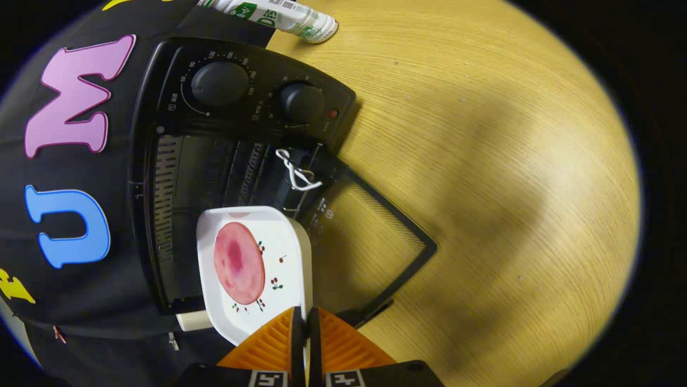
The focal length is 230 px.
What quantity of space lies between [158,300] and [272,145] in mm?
248

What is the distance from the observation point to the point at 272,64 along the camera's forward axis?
133 mm

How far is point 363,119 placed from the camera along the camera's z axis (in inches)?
9.08

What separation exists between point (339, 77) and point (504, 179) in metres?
0.217

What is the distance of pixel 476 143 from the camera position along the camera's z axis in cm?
16.0

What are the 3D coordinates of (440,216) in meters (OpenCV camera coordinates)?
(0.083, 0.020, 0.183)

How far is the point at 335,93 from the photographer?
7.39 inches

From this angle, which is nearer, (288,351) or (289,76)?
(288,351)

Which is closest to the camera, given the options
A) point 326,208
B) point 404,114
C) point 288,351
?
point 288,351

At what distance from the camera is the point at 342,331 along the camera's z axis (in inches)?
4.00

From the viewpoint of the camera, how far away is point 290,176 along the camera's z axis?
19.1cm

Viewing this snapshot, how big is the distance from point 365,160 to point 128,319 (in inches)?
38.00

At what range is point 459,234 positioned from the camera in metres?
0.170

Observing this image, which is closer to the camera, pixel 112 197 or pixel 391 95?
pixel 391 95

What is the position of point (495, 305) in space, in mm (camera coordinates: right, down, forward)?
(134, 100, 139)

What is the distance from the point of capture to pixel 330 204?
0.258m

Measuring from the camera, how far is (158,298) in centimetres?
17.6

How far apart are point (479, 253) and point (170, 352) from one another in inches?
38.79

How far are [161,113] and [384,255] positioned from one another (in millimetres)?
228

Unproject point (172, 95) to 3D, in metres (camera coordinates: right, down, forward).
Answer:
(-0.100, -0.075, 0.100)

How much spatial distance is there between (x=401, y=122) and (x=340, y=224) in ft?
0.450

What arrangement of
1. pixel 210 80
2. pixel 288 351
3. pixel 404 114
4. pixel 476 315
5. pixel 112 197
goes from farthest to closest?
pixel 112 197 > pixel 404 114 > pixel 476 315 > pixel 210 80 > pixel 288 351
